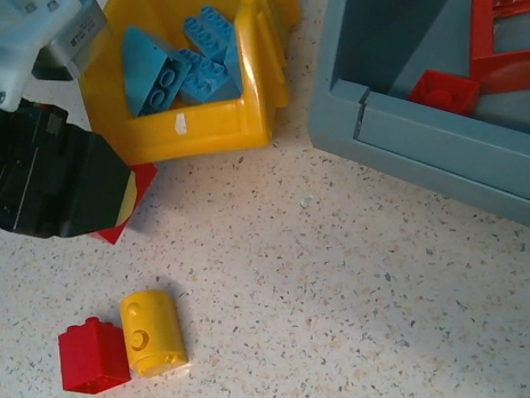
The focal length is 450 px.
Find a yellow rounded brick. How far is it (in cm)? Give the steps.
Position in the image: (153, 334)
Edge pixels: (142, 291), (161, 372)
Size in pixels = √((161 - 142)² + (372 - 291)²) = 83 px
Physical size ≈ 5.3 cm
Distance from the camera = focal length × physical size / size in pixels = 450 × 5.3 / 83 = 28.7 cm
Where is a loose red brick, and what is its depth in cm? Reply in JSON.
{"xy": [93, 358], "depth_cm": 28.4}
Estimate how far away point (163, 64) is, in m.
0.286
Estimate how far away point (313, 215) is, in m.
0.289
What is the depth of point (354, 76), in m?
0.264
